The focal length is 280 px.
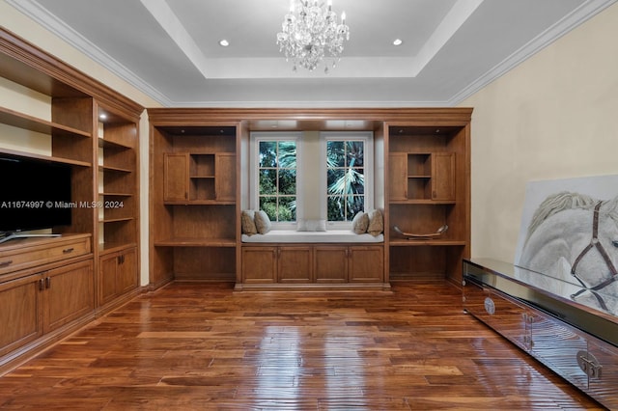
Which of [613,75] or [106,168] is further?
[106,168]

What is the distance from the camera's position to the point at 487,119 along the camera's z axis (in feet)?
11.6

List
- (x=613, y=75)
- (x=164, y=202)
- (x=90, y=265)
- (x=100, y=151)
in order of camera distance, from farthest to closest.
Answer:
(x=164, y=202) → (x=100, y=151) → (x=90, y=265) → (x=613, y=75)

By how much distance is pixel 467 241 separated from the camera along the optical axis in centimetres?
394

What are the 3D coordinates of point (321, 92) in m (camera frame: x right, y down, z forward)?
(0.17, -1.64, 4.11)

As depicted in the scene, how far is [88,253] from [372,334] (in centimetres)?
291

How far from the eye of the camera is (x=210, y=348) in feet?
7.83

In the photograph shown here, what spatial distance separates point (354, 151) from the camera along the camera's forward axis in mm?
4676

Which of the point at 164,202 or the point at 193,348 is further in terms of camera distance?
the point at 164,202

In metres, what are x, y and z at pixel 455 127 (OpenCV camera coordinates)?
(2.08, -1.10, 4.02)

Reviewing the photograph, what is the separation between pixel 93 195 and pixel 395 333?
10.9 feet

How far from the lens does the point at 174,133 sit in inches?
171

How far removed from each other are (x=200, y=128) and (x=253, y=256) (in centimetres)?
199

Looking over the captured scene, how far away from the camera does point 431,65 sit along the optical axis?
335 cm

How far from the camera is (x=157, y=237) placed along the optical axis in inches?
160

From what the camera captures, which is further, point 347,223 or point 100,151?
point 347,223

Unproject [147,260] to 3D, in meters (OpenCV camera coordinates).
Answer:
(-2.23, 0.75, 3.90)

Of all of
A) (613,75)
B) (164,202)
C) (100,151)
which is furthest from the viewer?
(164,202)

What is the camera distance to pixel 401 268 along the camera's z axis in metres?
4.45

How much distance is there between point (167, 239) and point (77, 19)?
2755 millimetres

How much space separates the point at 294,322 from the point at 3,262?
93.0 inches

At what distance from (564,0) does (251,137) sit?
3.83m

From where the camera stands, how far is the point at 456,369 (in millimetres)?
2080
